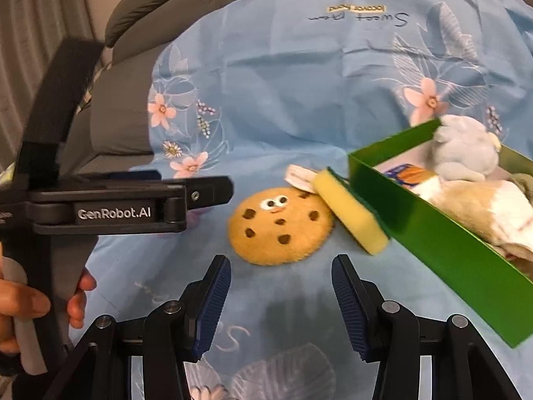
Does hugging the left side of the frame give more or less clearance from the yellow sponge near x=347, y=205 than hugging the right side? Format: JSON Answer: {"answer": "more"}
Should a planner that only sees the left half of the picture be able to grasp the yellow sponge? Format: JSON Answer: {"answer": "no"}
